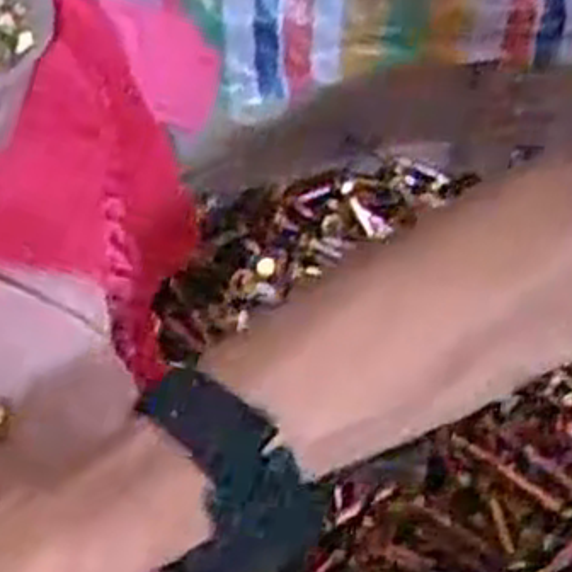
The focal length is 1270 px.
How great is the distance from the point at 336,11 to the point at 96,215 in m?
0.497

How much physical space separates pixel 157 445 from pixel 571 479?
62.9 cm

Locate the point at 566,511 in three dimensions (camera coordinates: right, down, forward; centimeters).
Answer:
(21.4, 17.3, 98.4)

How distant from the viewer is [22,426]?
2.026 feet

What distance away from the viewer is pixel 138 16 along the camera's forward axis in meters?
1.001

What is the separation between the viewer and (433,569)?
0.954 metres

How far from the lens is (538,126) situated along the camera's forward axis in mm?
1275

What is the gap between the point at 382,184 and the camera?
4.331 ft

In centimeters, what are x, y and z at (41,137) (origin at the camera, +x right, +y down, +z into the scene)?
(-14.2, -8.7, 73.8)

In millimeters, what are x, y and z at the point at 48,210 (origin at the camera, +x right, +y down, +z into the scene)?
(-142, -45, 756)

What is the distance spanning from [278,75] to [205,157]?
121 millimetres

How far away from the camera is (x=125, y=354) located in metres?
0.693

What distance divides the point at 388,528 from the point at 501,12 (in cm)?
47.6

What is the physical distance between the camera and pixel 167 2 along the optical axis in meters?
1.075

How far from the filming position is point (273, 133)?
1.257 meters

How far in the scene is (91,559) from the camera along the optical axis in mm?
425

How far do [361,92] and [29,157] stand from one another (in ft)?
1.745
